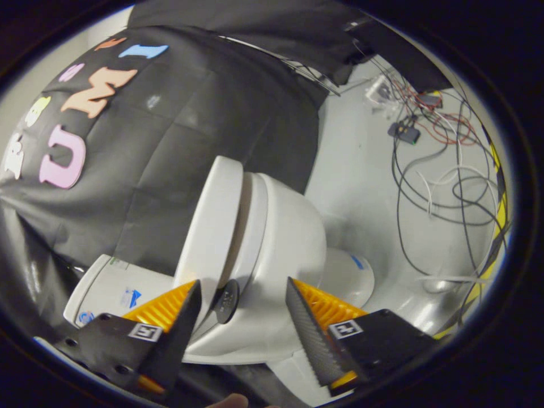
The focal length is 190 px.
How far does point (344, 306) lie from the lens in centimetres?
9.7

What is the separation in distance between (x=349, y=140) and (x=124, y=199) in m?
0.95

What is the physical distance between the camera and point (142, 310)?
0.07m

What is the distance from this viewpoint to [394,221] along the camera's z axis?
383 mm

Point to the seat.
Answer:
(254, 227)

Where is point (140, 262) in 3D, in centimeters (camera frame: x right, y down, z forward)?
(-54.4, 28.3, 60.1)

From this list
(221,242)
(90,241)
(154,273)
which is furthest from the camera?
(90,241)

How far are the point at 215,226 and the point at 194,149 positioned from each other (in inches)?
23.43

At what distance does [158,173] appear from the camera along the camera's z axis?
0.59m

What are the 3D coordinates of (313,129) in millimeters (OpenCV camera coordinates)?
(212, -418, 832)

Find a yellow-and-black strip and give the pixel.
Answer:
[499,210]

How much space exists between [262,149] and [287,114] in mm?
247

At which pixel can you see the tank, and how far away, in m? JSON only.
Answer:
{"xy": [118, 289], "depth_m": 0.288}

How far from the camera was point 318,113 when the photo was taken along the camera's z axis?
101.2cm

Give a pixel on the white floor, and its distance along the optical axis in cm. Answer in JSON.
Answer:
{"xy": [361, 169], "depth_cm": 56.8}

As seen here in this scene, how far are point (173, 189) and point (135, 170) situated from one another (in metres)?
0.18

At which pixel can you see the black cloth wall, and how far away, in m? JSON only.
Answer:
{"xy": [152, 147], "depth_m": 0.561}

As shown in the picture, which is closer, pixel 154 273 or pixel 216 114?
pixel 154 273

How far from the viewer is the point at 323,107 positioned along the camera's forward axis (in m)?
1.02

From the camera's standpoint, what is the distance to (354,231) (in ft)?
1.59

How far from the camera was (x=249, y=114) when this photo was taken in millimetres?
683

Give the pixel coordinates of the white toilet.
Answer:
(287, 244)

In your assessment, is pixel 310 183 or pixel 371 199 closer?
pixel 371 199
